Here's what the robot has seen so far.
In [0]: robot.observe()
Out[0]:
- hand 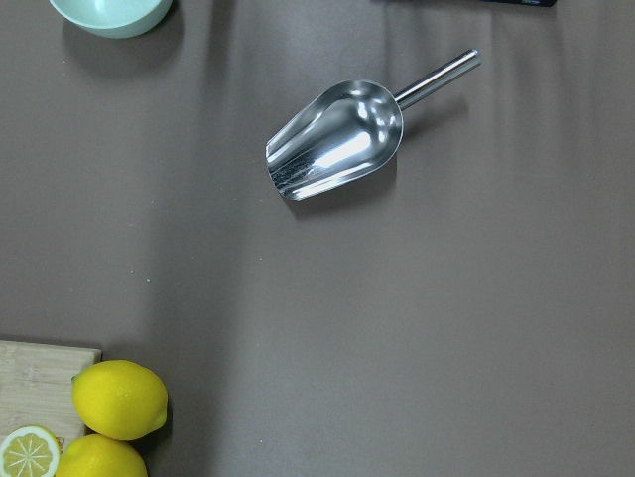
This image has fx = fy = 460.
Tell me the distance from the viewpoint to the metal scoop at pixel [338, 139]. 466 millimetres
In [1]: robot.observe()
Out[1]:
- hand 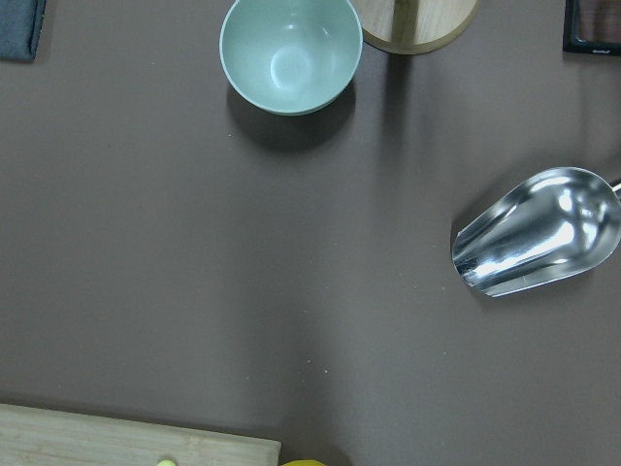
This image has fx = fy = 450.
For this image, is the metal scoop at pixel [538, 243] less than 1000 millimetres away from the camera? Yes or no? Yes
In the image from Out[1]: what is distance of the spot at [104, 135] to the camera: 485 millimetres
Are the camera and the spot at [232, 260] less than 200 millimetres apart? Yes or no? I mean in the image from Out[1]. No
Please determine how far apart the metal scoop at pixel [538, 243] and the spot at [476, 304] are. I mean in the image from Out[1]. 82 millimetres
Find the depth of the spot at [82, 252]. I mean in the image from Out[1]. 478 millimetres
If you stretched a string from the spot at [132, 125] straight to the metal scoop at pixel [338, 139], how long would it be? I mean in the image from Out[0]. 225 millimetres
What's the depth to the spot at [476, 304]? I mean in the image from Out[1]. 443 millimetres
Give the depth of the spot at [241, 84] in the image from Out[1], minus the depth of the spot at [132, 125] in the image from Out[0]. -66 millimetres
